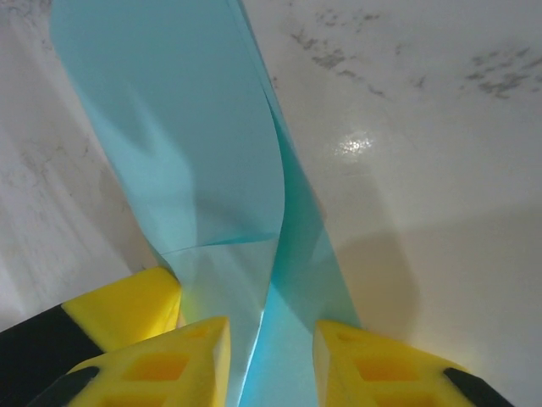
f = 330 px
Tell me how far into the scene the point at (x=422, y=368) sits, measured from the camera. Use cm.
Roughly 6.4 centimetres.
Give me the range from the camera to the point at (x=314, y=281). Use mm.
Roughly 90 millimetres.
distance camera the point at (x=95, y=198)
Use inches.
Roughly 7.4 inches.
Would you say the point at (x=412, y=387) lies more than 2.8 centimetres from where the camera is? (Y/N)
Y.
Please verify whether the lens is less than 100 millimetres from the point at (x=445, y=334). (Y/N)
Y.
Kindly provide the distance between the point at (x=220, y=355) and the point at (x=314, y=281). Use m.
Roughly 0.030 metres.
